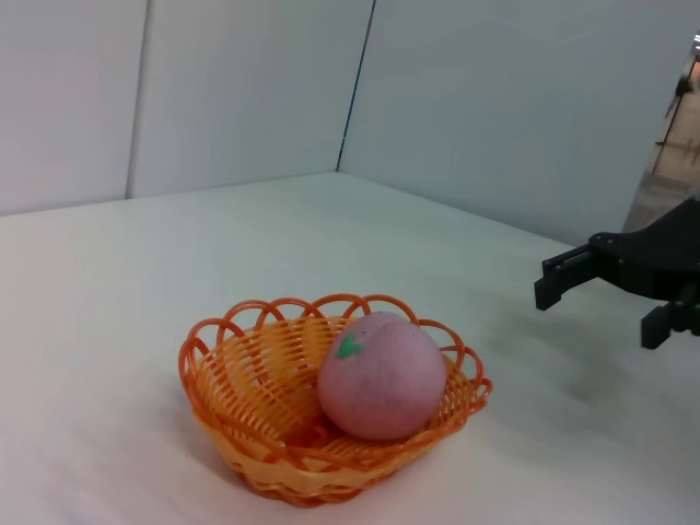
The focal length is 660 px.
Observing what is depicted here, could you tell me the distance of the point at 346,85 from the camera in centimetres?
82.7

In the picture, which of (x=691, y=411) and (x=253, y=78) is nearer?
(x=691, y=411)

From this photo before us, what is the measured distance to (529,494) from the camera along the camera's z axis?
312mm

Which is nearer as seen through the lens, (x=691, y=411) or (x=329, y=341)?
(x=329, y=341)

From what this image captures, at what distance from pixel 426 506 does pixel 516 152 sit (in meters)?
0.597

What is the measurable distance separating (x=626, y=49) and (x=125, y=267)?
0.590 metres

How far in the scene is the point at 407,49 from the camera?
0.826 meters

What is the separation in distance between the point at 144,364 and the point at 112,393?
0.031 meters

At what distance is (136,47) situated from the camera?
52.9 cm

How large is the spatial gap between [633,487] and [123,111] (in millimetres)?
449

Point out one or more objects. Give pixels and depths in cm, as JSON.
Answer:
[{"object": "basket", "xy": [245, 406], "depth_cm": 30.3}]

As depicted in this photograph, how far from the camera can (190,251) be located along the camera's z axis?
505 millimetres

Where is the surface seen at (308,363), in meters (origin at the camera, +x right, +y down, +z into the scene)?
(-0.017, 0.050, 0.339)

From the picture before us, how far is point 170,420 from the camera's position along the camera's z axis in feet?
1.000

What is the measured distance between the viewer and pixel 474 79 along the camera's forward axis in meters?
0.804

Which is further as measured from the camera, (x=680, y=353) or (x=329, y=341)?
(x=680, y=353)

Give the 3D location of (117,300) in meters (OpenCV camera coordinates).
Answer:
(-0.136, 0.021, 0.404)

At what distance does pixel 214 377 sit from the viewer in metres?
0.295
